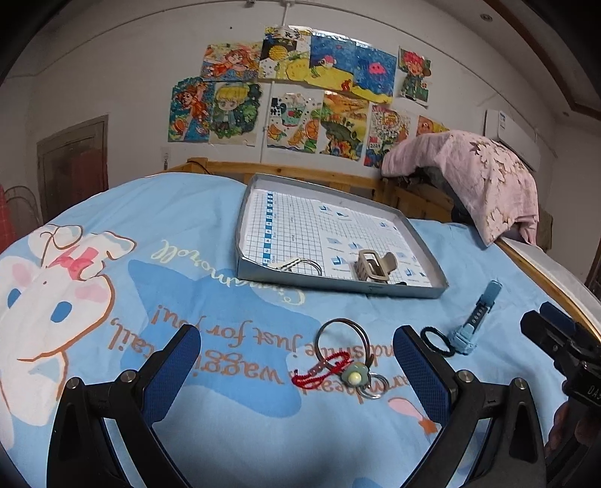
What's the range from the camera to the surface at (x=456, y=351)?
0.237 metres
in the picture how much farther away the surface at (x=420, y=295) is than the surface at (x=242, y=425)
0.210 metres
the camera and the surface at (x=259, y=339) less than 0.3 metres apart? (yes/no)
yes
